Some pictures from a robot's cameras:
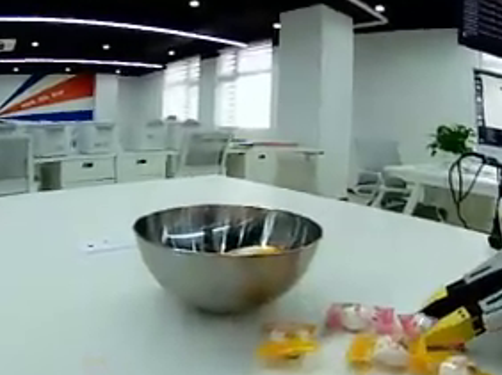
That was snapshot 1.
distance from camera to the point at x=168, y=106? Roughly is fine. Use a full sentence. The depth of the point at x=168, y=106 is 657 cm.
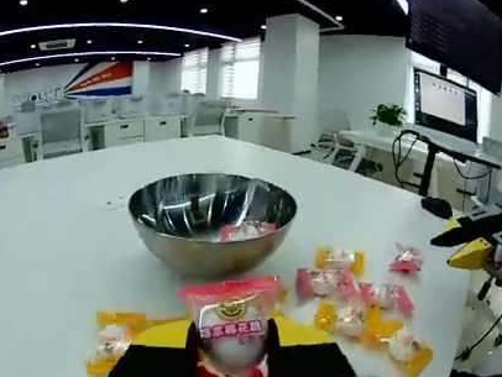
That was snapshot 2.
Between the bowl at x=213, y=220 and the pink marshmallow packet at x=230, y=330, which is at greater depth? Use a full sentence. Seen from the camera, of the bowl at x=213, y=220 and the pink marshmallow packet at x=230, y=330 the further one is the bowl.
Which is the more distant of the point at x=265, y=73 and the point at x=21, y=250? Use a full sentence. Comparing the point at x=265, y=73 with the point at x=21, y=250, the object at greater depth is the point at x=265, y=73.
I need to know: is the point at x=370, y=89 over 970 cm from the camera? Nope
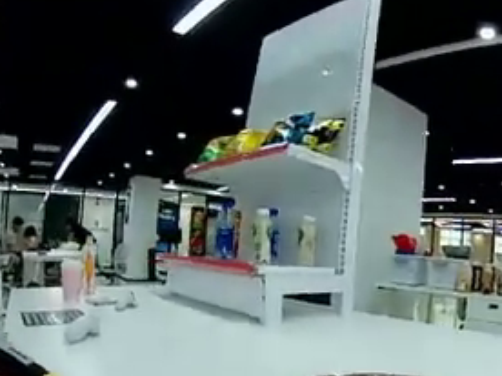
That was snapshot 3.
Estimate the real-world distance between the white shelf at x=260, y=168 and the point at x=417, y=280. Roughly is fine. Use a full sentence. The segment joining the white shelf at x=260, y=168 and the point at x=417, y=280 has a length of 189 cm.
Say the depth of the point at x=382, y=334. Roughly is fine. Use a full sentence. The z-distance from the camera to the point at x=382, y=334 is 93 cm.
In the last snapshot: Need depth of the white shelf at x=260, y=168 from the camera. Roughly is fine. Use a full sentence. In camera coordinates, the white shelf at x=260, y=168 has a depth of 136 cm.
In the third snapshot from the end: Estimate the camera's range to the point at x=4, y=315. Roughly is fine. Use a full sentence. The z-distance from the camera to the point at x=4, y=315 is 32 cm.
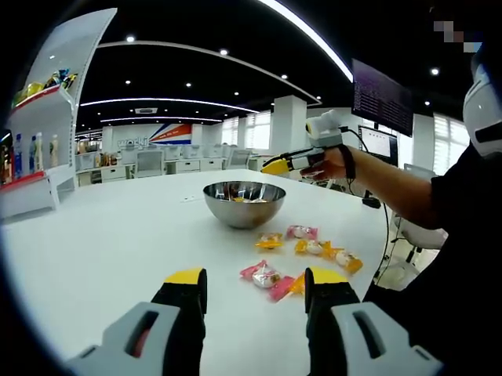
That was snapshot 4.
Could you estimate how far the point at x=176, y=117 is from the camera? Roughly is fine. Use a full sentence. The point at x=176, y=117 lies at roughly 619 cm from the camera.
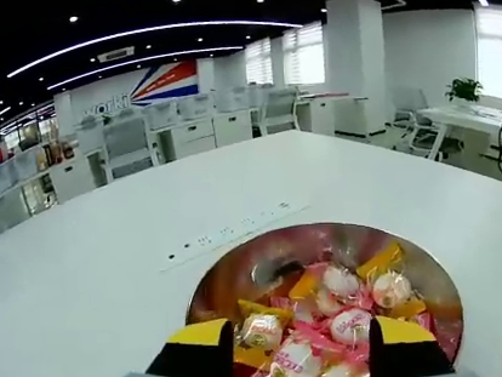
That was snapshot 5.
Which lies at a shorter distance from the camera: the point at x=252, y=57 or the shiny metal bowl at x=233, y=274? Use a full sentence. Of the shiny metal bowl at x=233, y=274 and the point at x=252, y=57, the one nearer the lens is the shiny metal bowl at x=233, y=274.
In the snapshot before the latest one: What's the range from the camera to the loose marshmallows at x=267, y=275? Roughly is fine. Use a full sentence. The distance between the camera and the loose marshmallows at x=267, y=275 comes out to 21 cm.
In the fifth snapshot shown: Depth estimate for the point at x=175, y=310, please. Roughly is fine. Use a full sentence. Seen from the camera, the point at x=175, y=310 lies at a depth of 28 cm.
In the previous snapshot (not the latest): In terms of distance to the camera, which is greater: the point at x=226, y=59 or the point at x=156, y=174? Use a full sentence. Of the two, the point at x=226, y=59 and the point at x=156, y=174, the farther is the point at x=226, y=59.
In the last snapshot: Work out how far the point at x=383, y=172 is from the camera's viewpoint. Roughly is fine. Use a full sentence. Seen from the camera, the point at x=383, y=172 lies at a depth of 57 cm.
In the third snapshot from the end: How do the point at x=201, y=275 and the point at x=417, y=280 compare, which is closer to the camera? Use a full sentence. For the point at x=201, y=275 versus the point at x=417, y=280, closer to the camera is the point at x=201, y=275.
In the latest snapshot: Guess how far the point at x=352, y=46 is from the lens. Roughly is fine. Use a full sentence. Relative to the camera, the point at x=352, y=46 sits at a depth of 342 cm.
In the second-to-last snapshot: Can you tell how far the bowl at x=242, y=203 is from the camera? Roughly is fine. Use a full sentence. The depth at the bowl at x=242, y=203 is 31 cm.
